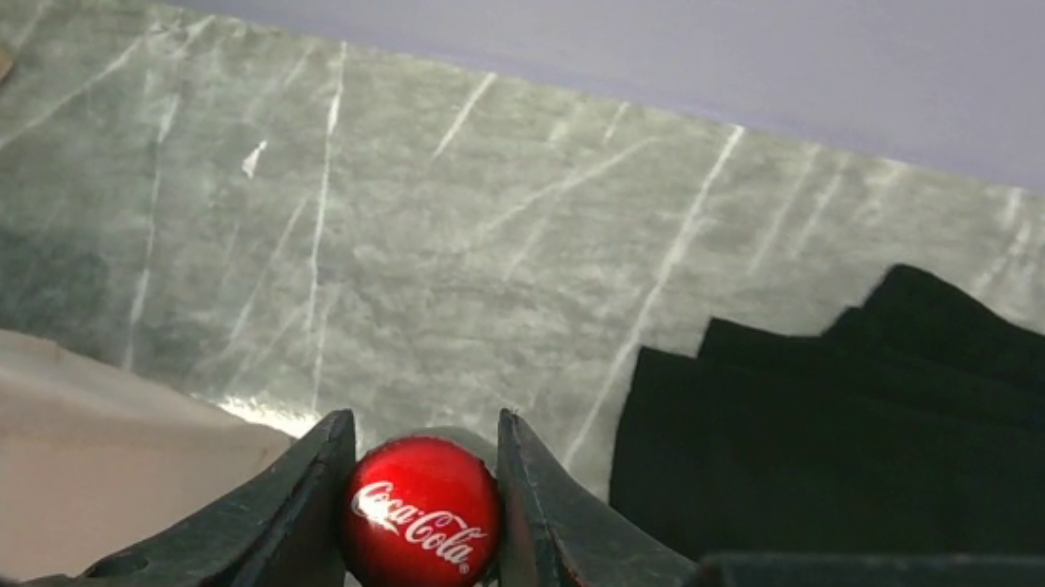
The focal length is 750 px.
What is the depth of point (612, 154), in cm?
43.6
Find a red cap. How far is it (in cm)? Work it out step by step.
Position in the image: (422, 511)
Edge pixels: (341, 519), (500, 519)
Apparent size = 500 - 341 = 159 px
Physical size ≈ 2.6 cm
Depth = focal length · physical size / apparent size = 750 · 2.6 / 159 = 12.3 cm
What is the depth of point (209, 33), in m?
0.46
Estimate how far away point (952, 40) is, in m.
0.34
